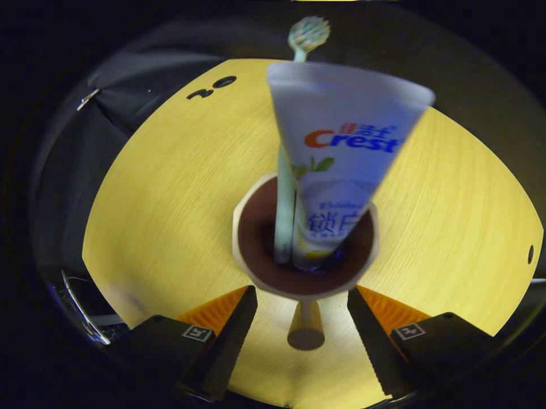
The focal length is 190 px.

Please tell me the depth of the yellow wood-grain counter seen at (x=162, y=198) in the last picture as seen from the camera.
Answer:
Roughly 9.8 inches.
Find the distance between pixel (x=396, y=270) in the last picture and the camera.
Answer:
Roughly 6.4 inches.
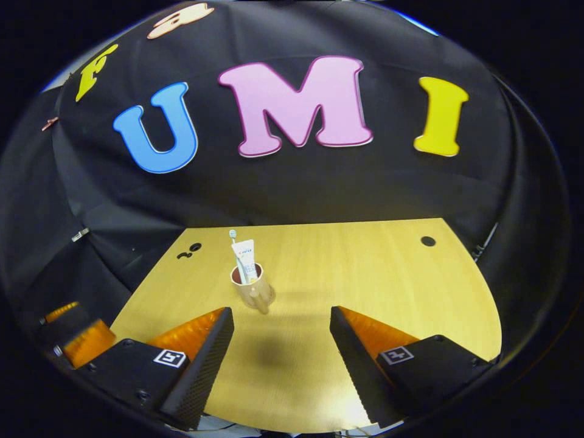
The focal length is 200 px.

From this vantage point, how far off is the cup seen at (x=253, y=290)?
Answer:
Estimated at 15.2 inches.
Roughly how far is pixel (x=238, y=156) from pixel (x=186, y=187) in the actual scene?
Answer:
About 9.7 inches, straight-line.
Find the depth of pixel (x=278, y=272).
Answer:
21.4 inches or so.
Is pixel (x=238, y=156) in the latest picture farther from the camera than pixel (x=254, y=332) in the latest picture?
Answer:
Yes
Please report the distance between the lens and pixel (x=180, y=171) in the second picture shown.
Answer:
Roughly 21.8 inches.
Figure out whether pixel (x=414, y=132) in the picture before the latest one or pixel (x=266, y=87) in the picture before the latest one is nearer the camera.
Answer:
That's pixel (x=414, y=132) in the picture before the latest one.
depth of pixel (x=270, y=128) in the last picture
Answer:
18.2 inches, roughly.
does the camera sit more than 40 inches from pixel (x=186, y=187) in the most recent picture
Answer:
No
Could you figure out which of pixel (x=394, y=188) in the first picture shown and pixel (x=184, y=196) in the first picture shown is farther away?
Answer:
That would be pixel (x=184, y=196) in the first picture shown.
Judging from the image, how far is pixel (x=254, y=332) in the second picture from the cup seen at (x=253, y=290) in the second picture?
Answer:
About 4.9 inches.
